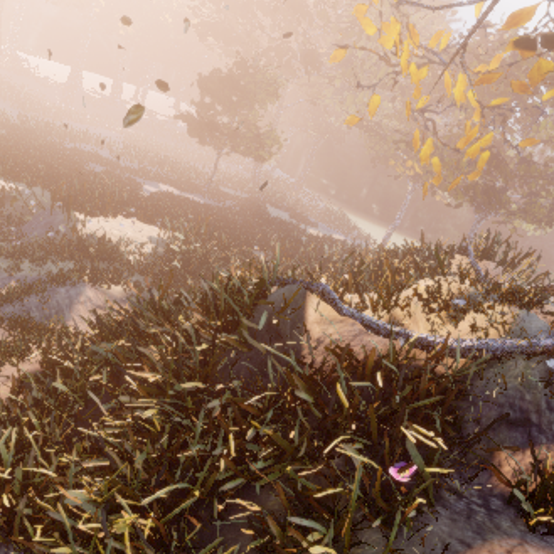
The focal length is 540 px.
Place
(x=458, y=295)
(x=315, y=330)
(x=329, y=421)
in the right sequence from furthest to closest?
1. (x=458, y=295)
2. (x=315, y=330)
3. (x=329, y=421)

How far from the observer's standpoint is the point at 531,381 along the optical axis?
7.90m

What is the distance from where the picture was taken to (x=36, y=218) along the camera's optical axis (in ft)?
69.3

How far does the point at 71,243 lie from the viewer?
1910 cm

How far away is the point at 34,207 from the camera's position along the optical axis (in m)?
20.6

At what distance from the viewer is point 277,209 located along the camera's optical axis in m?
49.5

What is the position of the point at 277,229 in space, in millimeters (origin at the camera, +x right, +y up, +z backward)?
(-99, 2618, -34336)

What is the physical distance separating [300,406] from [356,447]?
1.07 m

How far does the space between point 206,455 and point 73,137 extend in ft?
140

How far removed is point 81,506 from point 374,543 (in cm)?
369

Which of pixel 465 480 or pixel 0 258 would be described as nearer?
pixel 465 480

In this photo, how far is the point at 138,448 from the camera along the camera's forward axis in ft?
24.8

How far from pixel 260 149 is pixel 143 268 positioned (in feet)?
70.2

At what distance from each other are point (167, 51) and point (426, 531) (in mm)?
89246

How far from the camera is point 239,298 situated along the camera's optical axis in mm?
8496

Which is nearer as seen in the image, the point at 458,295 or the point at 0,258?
the point at 458,295

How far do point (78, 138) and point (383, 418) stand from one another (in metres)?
43.2

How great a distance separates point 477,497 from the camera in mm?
6725

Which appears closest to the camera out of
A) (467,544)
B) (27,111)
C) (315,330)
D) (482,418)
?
(467,544)

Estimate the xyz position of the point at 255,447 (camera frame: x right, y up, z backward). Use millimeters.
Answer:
(-298, -2306, -6978)

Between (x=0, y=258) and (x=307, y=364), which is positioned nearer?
(x=307, y=364)

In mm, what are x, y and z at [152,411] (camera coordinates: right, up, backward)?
(-1873, -2026, -7738)

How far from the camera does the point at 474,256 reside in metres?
18.6
